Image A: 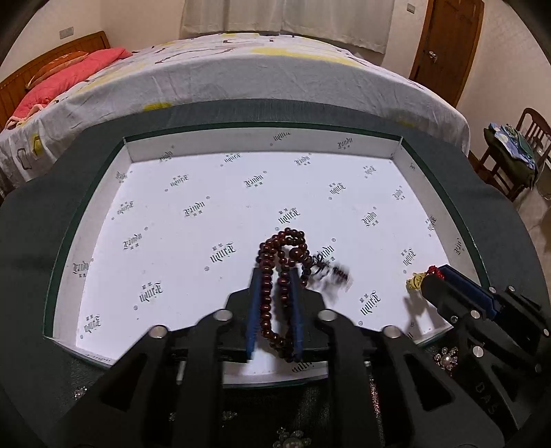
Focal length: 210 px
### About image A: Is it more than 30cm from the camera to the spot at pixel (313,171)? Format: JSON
{"answer": false}

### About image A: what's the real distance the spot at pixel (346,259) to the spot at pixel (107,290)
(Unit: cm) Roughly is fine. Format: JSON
{"answer_cm": 18}

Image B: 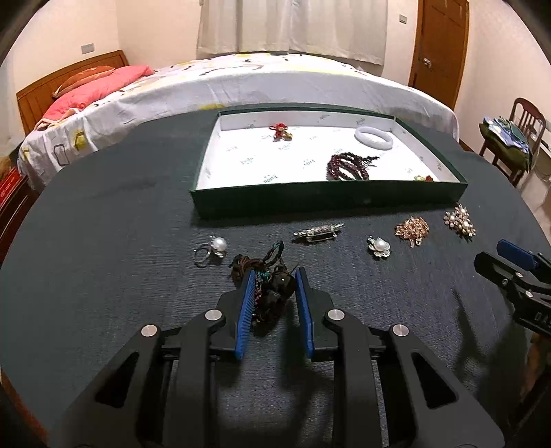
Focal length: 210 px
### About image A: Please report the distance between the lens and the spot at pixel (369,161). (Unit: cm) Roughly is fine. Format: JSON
{"answer_cm": 23}

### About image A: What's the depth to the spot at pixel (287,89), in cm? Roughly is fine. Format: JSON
{"answer_cm": 36}

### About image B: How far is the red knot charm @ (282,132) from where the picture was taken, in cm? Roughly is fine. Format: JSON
{"answer_cm": 29}

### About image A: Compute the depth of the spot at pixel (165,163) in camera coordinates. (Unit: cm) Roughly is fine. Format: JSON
{"answer_cm": 20}

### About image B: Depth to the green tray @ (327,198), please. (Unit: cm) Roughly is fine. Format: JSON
{"answer_cm": 18}

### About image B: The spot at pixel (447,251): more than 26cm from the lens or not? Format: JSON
{"answer": false}

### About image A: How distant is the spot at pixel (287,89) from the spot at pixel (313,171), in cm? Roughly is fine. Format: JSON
{"answer_cm": 26}

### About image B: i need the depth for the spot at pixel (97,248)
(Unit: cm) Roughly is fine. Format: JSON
{"answer_cm": 16}

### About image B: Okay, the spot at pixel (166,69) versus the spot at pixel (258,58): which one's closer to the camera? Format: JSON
{"answer": "spot at pixel (258,58)"}

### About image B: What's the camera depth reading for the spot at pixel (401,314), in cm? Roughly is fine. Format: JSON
{"answer_cm": 13}

